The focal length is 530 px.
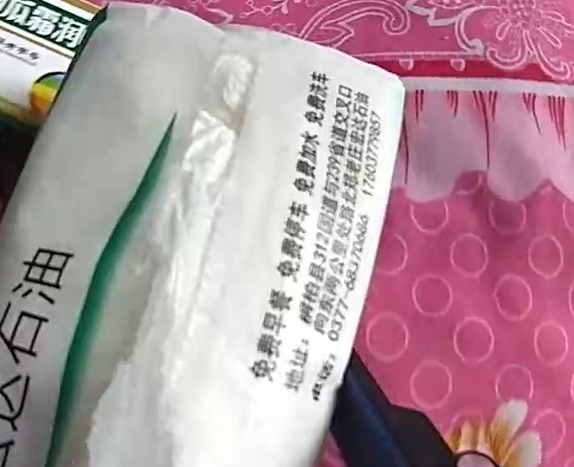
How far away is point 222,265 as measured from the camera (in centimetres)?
9.5

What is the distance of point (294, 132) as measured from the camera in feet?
0.36

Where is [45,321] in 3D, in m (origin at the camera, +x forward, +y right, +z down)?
(0.086, -0.042, 0.016)

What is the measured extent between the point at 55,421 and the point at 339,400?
5.6 cm

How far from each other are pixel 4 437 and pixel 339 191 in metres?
0.08

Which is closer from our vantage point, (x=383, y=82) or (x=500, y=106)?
(x=383, y=82)

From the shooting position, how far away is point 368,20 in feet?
0.68

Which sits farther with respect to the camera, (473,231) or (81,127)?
(473,231)

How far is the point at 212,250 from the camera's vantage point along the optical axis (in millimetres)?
95

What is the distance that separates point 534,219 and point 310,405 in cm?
11.9

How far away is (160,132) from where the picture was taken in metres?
0.10

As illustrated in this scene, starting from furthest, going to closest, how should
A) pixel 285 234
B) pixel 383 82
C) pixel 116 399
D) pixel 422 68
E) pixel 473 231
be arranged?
pixel 422 68 → pixel 473 231 → pixel 383 82 → pixel 285 234 → pixel 116 399

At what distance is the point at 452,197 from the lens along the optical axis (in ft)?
0.59

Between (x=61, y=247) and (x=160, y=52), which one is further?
(x=160, y=52)

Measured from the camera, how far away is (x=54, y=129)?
0.11 metres

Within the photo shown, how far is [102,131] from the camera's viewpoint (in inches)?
4.10

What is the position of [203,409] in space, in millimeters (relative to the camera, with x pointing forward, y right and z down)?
(86, -13, 30)

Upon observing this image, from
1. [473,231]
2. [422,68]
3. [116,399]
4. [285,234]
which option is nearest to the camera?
[116,399]

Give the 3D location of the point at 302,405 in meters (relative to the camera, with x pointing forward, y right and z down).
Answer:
(0.098, 0.004, 0.032)

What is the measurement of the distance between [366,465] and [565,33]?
0.20 m

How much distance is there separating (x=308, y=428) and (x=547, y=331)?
0.11 meters

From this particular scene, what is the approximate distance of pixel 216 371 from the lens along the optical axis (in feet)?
0.29
